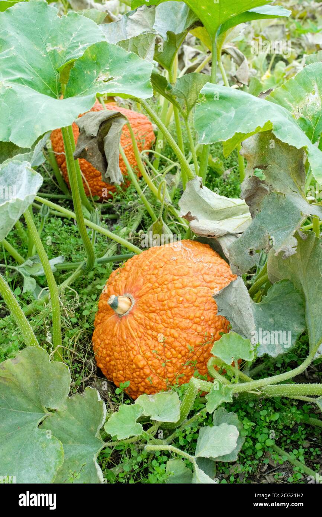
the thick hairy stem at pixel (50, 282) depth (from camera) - 1.31 m
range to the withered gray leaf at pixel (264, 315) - 1.31 m
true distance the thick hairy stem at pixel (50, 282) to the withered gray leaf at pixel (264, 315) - 0.35 m
